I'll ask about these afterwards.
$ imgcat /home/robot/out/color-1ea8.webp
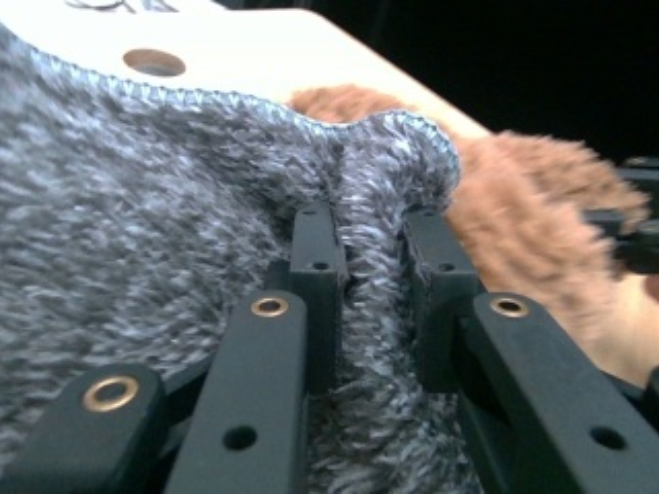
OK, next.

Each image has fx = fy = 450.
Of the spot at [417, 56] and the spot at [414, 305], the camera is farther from the spot at [417, 56].
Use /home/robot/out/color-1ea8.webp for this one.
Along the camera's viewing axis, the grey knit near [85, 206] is 10.4 cm out.
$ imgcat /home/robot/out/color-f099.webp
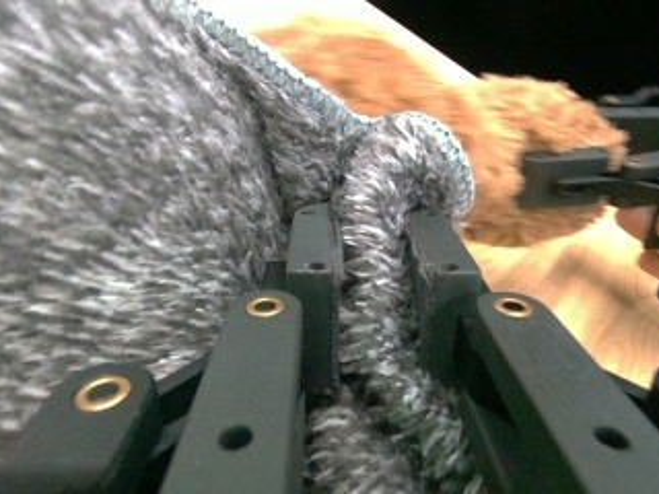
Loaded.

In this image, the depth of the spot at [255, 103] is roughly 10.9 cm.
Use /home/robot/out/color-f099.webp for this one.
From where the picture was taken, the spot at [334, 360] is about 8.4 cm away.
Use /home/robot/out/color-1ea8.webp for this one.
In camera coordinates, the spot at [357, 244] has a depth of 9.6 cm.
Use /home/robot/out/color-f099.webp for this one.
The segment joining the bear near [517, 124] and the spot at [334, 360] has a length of 14.7 cm.
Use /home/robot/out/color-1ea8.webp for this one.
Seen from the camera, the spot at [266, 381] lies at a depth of 5.9 cm.
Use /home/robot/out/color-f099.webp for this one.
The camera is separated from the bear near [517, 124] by 18.5 cm.
